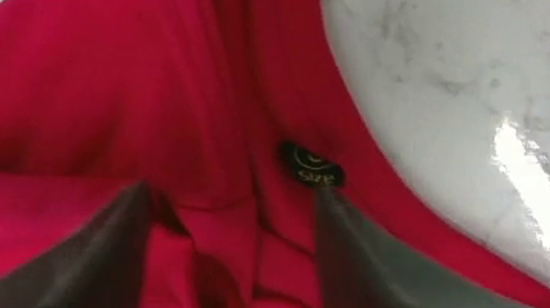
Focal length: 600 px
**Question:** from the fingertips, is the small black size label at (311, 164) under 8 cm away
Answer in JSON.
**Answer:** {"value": true}

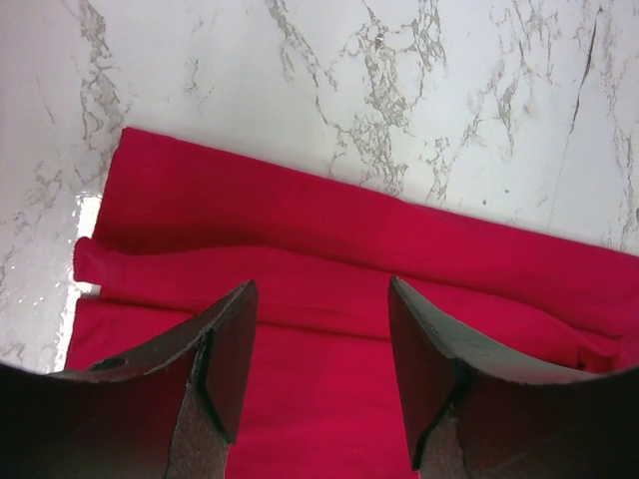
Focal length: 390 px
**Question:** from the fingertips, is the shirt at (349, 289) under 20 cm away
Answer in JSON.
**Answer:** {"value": true}

